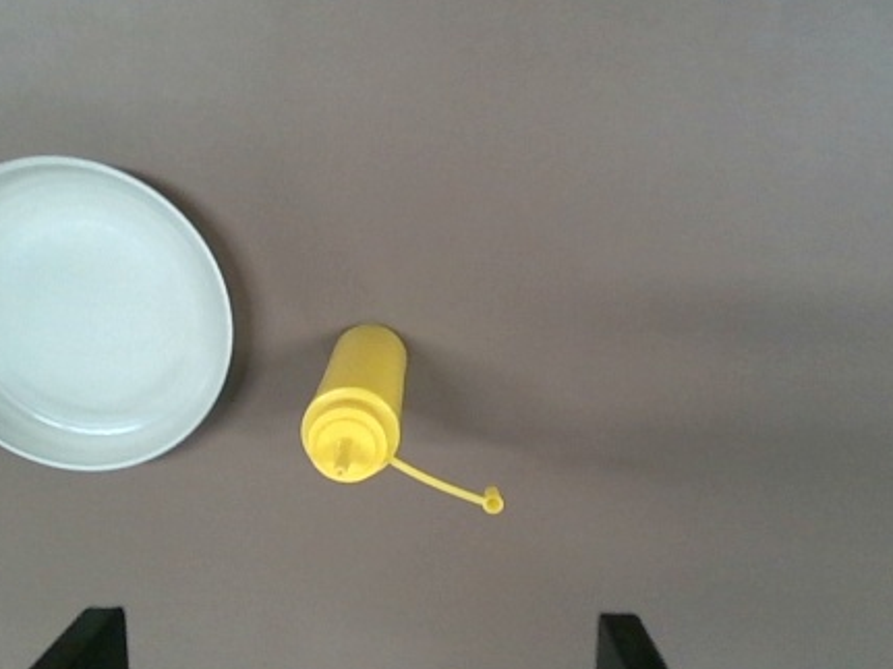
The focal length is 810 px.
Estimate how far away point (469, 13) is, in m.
0.462
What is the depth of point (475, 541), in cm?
55.3
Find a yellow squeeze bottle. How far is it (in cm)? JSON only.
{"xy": [355, 417], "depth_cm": 36.9}
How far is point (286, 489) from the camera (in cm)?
54.5
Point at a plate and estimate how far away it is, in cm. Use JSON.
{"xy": [73, 313], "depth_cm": 50.7}
